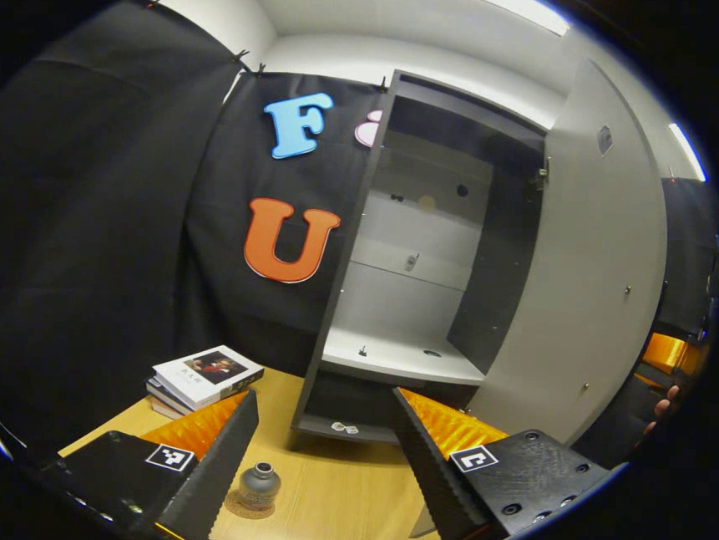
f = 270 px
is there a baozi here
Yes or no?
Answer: no
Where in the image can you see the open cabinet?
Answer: x=422, y=250
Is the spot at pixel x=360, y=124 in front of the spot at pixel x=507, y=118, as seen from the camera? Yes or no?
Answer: no
